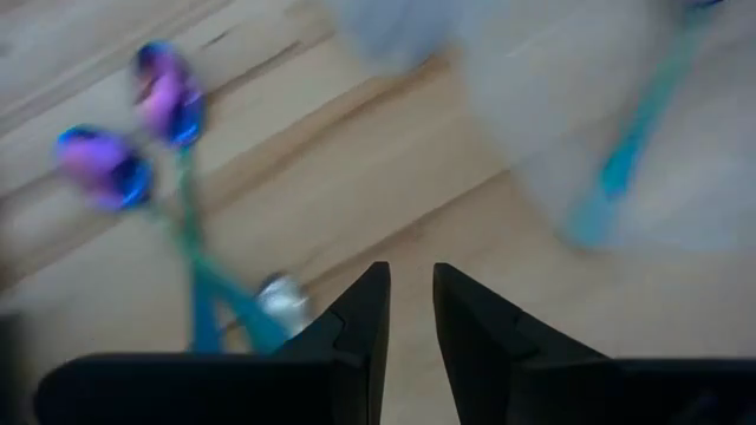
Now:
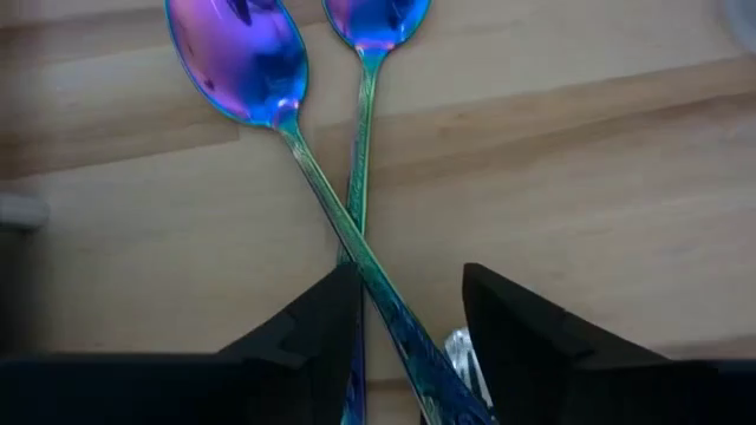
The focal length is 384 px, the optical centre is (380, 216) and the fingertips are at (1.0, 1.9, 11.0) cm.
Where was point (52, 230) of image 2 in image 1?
[29, 314]
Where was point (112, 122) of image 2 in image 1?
[52, 237]
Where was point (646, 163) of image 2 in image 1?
[335, 156]
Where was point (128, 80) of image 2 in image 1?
[55, 210]
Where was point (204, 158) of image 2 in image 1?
[104, 240]
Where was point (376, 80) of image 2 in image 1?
[190, 159]
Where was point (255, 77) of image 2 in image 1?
[116, 182]
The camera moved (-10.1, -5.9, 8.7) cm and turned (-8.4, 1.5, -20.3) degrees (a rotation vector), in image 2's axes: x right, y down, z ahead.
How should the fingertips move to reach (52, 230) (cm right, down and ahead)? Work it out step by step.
Match in image 1: (29, 314)
Lens distortion: small
With the camera's turn undone = (29, 314) rotated by (8.4, -1.5, 20.3) degrees = (9, 128)
Shift in y = 128 - 230 = -102 px
Pixels from centre = 128 - 216 = -88 px
Depth = (focal length * move down - pixels from centre * move ahead) / shift = (384 * (-5.9) - (-88) * 8.7) / (-102) = (-2265.6 - (-765.6)) / (-102) = -1500 / (-102) = 14.7 cm
Right of the camera: about -12.7 cm
Down from the camera: about 0.6 cm
Offset = (right, down, depth) - fingertips = (-12.7, 0.6, 14.7) - (1.0, 1.9, 11.0) = (-13.7, -1.3, 3.7) cm
Would closing now pinch that exact spot? no
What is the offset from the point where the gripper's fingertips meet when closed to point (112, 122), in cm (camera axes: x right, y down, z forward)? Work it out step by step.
Match in image 1: (52, 237)
Lens distortion: too large to triangulate
Depth by eye: about 14.5 cm
Right of the camera: about -10.3 cm
Down from the camera: about -3.6 cm
Offset = (right, down, depth) - fingertips = (-10.3, -3.6, 14.5) - (1.0, 1.9, 11.0) = (-11.3, -5.5, 3.5) cm
Would closing now pinch that exact spot? no
